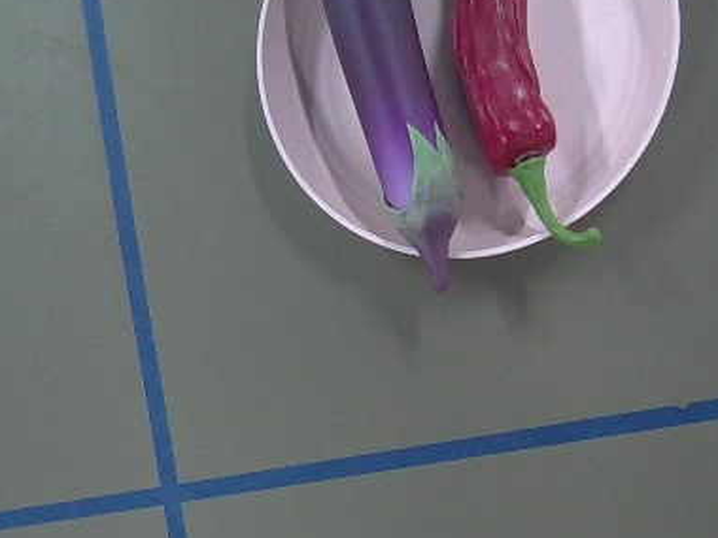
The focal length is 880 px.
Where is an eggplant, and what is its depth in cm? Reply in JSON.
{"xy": [382, 78], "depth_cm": 39.1}
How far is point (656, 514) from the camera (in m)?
0.425
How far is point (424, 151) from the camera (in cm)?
38.7
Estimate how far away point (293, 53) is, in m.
0.436
